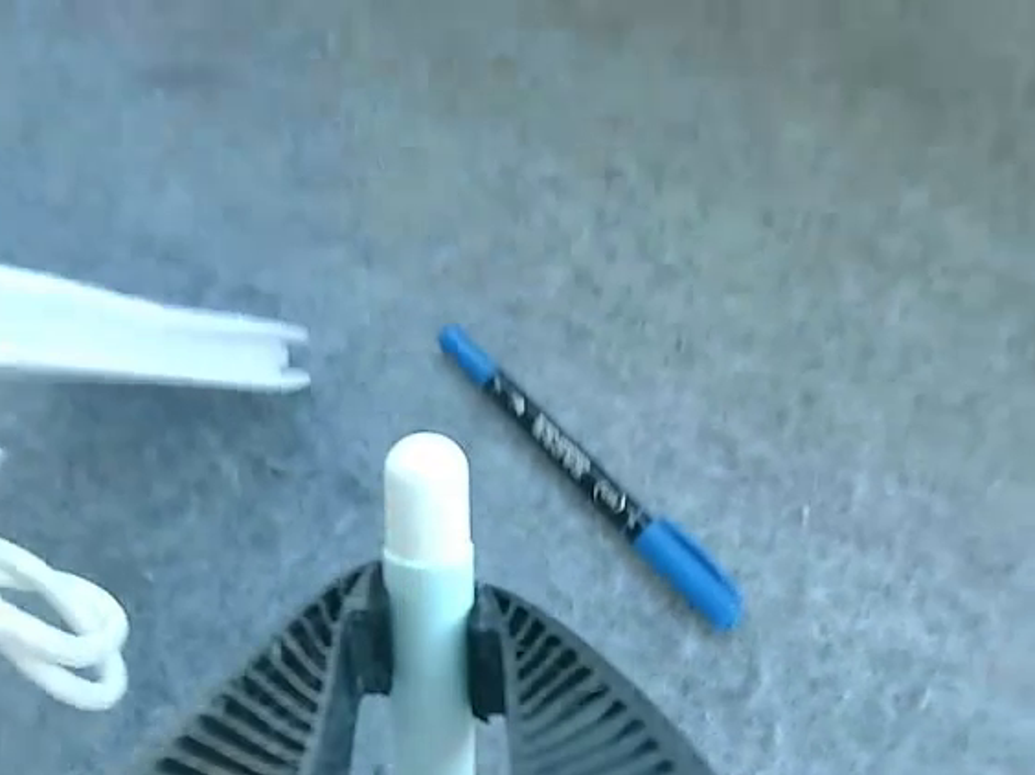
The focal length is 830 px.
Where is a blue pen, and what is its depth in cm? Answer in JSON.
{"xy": [587, 474], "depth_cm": 28.1}
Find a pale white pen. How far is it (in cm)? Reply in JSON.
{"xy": [425, 553], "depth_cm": 12.1}
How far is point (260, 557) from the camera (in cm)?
28.3
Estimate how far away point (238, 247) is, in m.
0.32
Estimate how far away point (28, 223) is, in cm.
32.6
